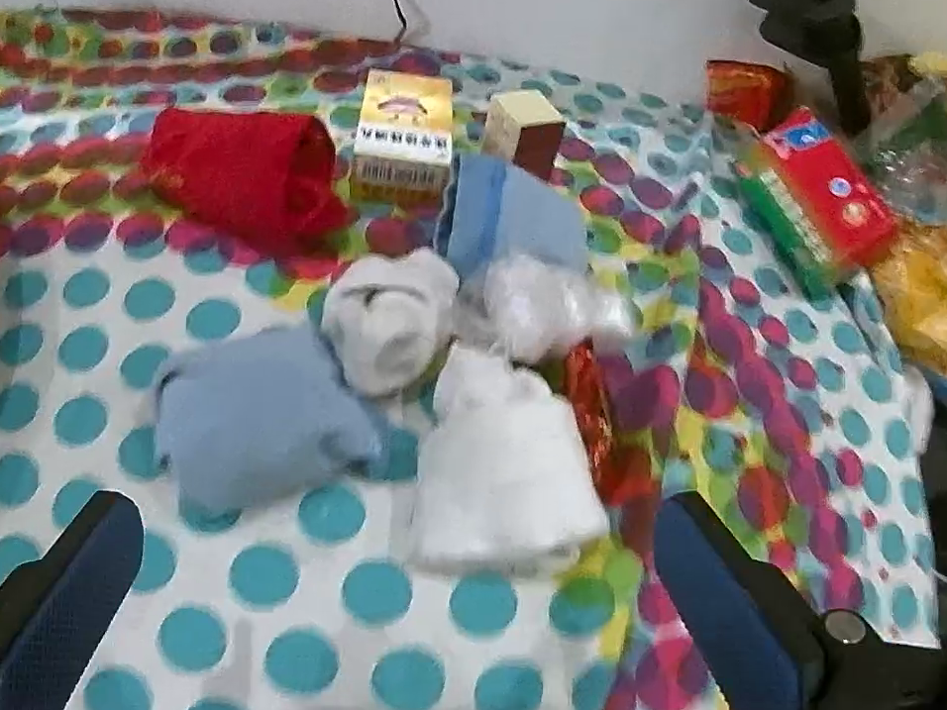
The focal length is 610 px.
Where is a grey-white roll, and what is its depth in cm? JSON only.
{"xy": [389, 323], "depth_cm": 22.8}
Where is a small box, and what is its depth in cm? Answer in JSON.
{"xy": [523, 135], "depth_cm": 27.7}
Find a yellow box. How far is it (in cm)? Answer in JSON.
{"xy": [400, 135], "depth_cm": 30.6}
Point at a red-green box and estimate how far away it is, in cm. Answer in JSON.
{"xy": [815, 202], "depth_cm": 30.5}
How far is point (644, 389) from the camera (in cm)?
25.2
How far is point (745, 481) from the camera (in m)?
0.237
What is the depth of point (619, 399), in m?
0.258
